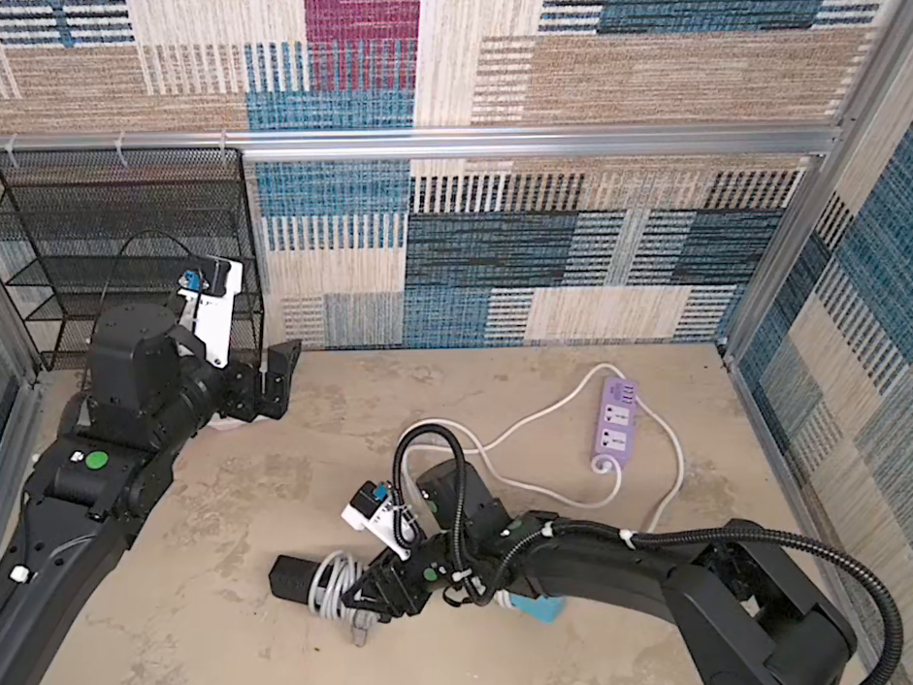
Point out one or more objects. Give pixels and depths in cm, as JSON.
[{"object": "black wire mesh shelf", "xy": [79, 240], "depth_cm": 110.2}]
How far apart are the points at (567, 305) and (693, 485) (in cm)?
35.2
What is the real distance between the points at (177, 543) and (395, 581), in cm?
36.0
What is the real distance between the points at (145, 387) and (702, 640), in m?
0.435
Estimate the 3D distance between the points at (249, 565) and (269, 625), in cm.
9.3
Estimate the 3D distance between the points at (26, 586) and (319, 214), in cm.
74.9
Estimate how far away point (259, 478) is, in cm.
108.0
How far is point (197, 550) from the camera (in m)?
1.012
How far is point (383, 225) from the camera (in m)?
1.089
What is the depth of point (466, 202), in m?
1.062
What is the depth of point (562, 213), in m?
1.081
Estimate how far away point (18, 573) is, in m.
0.462
